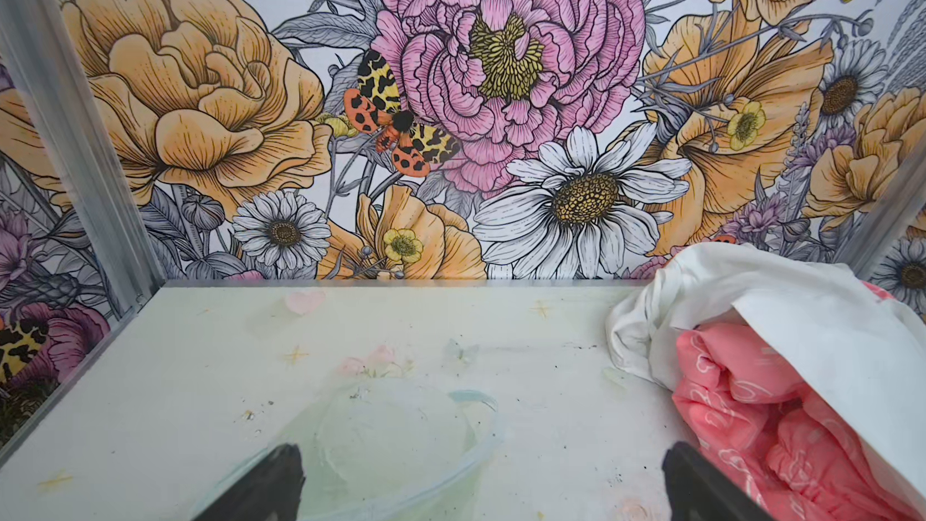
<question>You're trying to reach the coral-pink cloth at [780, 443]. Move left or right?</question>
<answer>right</answer>
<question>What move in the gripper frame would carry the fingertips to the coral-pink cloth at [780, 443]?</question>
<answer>right 28.2 centimeters; down 21.8 centimeters; forward 17.5 centimeters</answer>
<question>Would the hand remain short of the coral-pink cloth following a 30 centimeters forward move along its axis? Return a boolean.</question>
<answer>false</answer>
